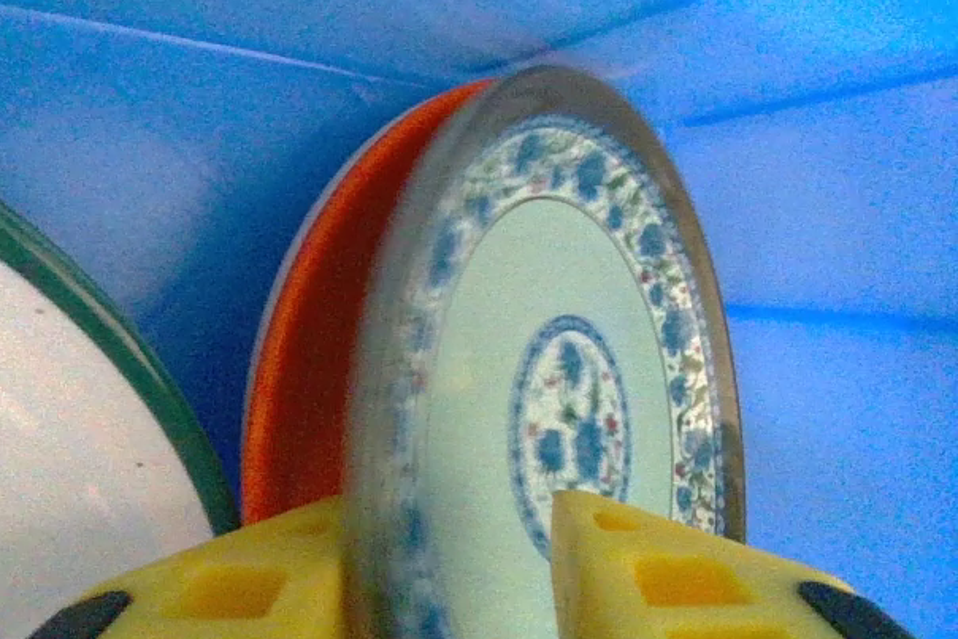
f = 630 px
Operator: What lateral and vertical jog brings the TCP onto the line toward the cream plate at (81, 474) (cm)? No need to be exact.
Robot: Left 5 centimeters / up 2 centimeters.
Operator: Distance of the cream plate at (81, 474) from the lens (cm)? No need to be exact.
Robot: 8 centimeters.
